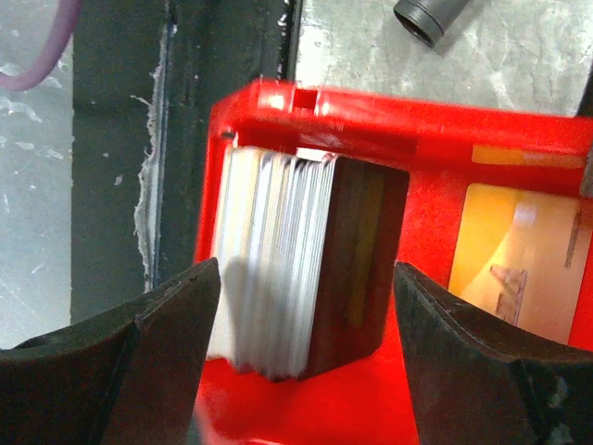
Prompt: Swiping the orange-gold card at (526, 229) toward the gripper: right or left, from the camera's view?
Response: Left.

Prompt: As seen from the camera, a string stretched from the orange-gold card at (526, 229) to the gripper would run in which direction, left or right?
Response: Left.

